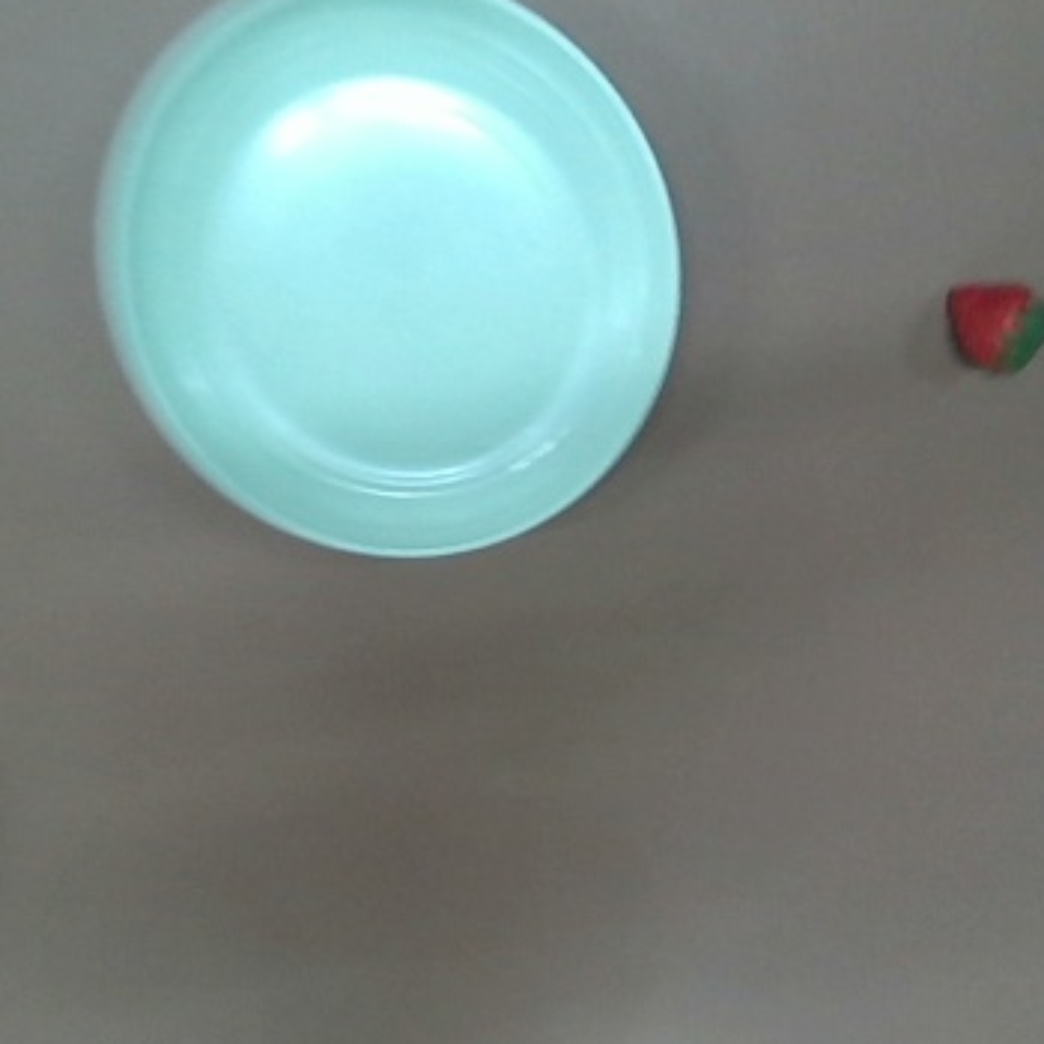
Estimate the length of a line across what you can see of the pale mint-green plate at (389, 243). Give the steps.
Physical size ≈ 19.7 cm
Edge pixels: (99, 261), (678, 261)
Size in the image = 678 − 99 = 579 px
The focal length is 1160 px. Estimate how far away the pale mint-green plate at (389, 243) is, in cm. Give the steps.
Distance = focal length × physical size / size in the image = 1160 × 19.7 / 579 = 39.5 cm
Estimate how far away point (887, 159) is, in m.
0.42
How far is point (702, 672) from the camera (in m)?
0.49
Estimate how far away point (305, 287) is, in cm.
41.6
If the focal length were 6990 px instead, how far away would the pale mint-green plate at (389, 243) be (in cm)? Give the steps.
Distance = focal length × physical size / size in the image = 6990 × 19.7 / 579 = 237.8 cm
